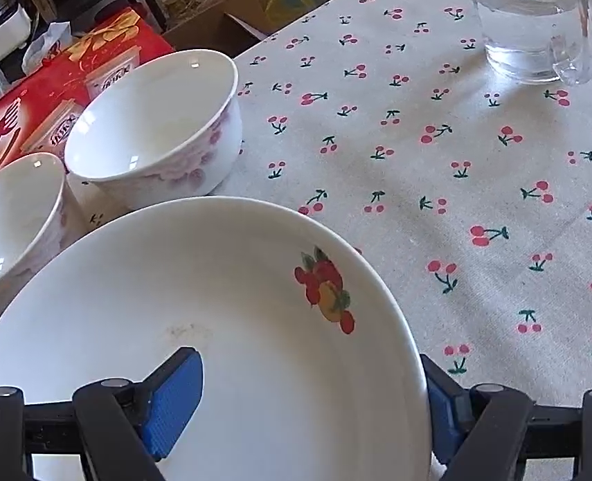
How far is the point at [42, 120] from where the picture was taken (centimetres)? About 51.2 centimeters.
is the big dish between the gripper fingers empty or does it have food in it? It's empty.
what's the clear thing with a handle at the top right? It's a clear mug or cup.
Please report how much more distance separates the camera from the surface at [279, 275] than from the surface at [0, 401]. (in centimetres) About 8.2 centimeters.
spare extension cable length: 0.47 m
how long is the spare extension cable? The spare extension cable is 0.47 m long.
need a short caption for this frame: A gripper straddles the rim of a white dish on a cherry-print tablecloth, with smaller bowls nearby.
